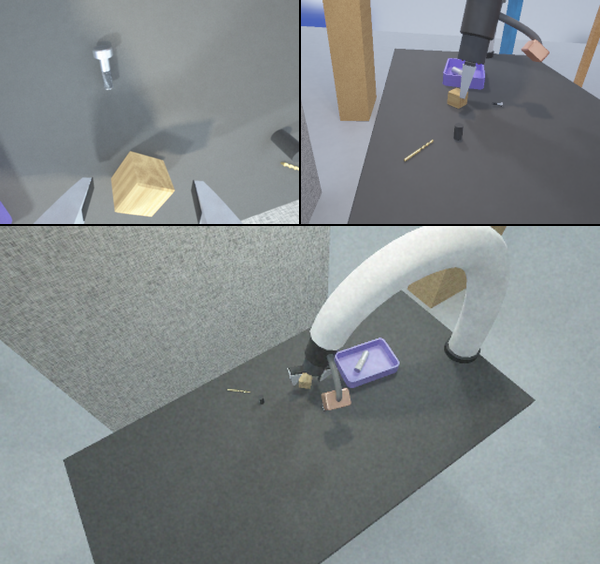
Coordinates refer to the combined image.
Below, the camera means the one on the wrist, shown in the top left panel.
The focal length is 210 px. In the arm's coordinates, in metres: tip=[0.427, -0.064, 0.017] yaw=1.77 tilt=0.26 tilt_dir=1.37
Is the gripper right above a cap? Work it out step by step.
Cap: at (287, 144)
Going straight down, the gripper lands at: (136, 159)
Gap right in the image ≈ 0.119 m
Gap up in the image ≈ 0.007 m
Image right, in the arm's axes = (cos(yaw), sin(yaw)) = (cos(1.77), sin(1.77)) = (-0.198, 0.980)
Image up, in the arm's axes = (-sin(yaw), cos(yaw)) = (-0.980, -0.198)
Move = gap right · image right + gap up · image up = 0.119 · (-0.198, 0.980) + 0.007 · (-0.980, -0.198) = (-0.030, 0.115) m
Target = tip + move = (0.427, -0.064) + (-0.030, 0.115) = (0.397, 0.051) m
Length of the move = √((-0.030)² + 0.115²) = 0.119 m
Lined up (within 0.02 m)? 0.119 ≥ 0.02, so no
